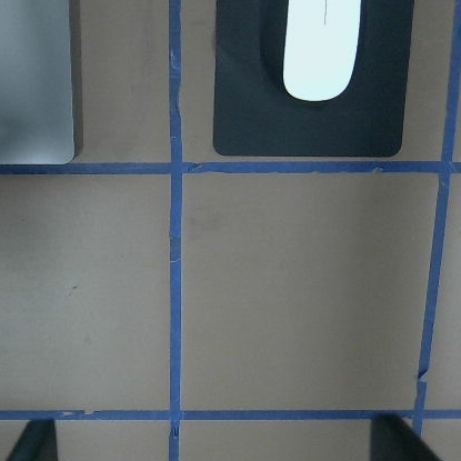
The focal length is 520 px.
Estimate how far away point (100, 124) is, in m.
0.45
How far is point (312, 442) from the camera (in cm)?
51.5
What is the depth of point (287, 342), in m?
0.49
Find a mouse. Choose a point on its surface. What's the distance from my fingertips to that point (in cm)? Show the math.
Where the fingertips would meet: pixel (210, 428), depth: about 16.0 cm
Mouse: pixel (323, 2), depth: about 40.8 cm
Forward = object depth - fingertip depth = 40.8 - 16.0 = 24.8 cm
Right of the fingertips: about 10.8 cm
Down from the fingertips: about -24.7 cm
Straight-line distance = sqrt(forward^2 + right^2 + down^2) = sqrt(24.8^2 + 10.8^2 + (-24.7)^2) = 36.6 cm
